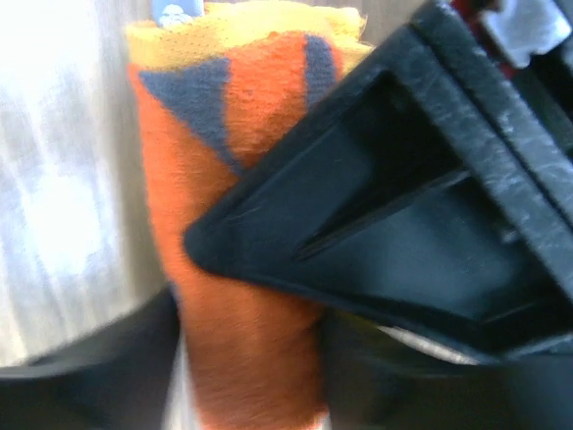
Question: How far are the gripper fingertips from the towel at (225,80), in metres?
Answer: Distance is 0.080 metres.

